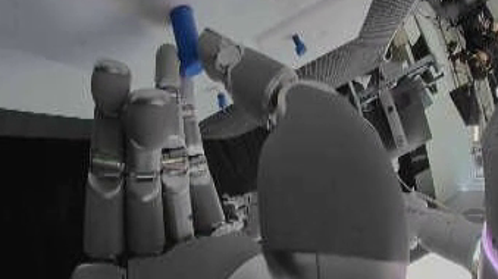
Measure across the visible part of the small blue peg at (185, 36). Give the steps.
Actual size ≈ 4.2 cm
Edge pixels: (180, 6), (193, 76)
Size in pixels = √((193 - 180)² + (76 - 6)²) = 71 px
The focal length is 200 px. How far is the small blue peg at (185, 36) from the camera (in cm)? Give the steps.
Distance from the camera = focal length × actual size / size in pixels = 200 × 4.2 / 71 = 11.8 cm
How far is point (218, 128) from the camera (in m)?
0.58
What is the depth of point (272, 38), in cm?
21.6
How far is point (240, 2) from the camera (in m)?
0.16
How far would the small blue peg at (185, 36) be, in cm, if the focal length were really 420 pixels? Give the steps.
Distance from the camera = focal length × actual size / size in pixels = 420 × 4.2 / 71 = 24.8 cm
